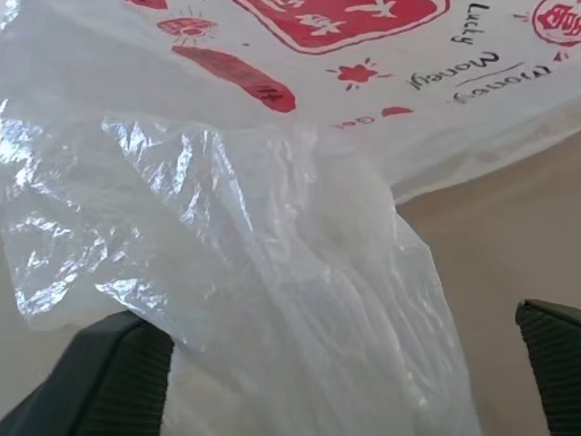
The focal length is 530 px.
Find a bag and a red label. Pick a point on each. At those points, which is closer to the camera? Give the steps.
Bag: at (196, 137), depth ≈ 11.0 cm
Red label: at (320, 12), depth ≈ 23.0 cm
Comparison: 11.0 < 23.0
Closer: bag
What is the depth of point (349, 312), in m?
0.090
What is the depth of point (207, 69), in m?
0.190
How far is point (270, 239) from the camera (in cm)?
9.6
